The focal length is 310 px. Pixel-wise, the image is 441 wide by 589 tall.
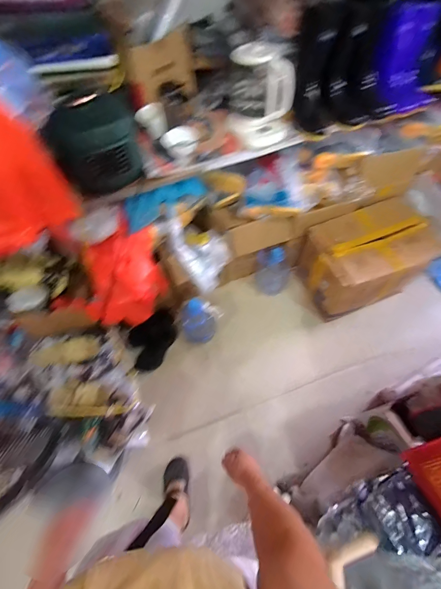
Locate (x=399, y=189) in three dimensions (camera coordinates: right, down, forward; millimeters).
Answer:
(858, -504, 1472)

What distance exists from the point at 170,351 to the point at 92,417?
47.6 centimetres

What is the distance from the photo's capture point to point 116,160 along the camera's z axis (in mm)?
897

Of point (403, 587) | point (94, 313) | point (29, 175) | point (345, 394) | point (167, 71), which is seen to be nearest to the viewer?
point (29, 175)

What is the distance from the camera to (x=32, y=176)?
2.058 feet

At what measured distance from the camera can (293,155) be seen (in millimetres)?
1260

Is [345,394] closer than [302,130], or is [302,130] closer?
[302,130]

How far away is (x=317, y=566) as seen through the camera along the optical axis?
1.011ft

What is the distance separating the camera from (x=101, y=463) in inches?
47.10

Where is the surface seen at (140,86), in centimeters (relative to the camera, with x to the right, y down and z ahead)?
(-26.1, -67.9, 100.0)

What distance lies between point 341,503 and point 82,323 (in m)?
1.06

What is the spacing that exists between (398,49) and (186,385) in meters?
1.55

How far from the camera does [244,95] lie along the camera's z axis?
1066mm

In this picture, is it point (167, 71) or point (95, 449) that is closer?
point (167, 71)

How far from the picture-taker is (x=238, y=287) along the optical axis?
163.4cm

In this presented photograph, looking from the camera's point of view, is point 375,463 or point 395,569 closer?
point 395,569

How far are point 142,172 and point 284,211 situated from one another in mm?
588

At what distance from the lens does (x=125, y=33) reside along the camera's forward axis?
37.34 inches

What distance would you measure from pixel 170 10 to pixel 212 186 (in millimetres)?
543

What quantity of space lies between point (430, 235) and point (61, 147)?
1.52 meters

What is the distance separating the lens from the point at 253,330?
4.892ft

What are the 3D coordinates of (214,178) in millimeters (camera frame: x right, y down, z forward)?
(-25, -464, 1224)

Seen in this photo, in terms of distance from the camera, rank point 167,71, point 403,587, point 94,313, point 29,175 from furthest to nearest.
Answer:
point 94,313 > point 167,71 > point 403,587 > point 29,175
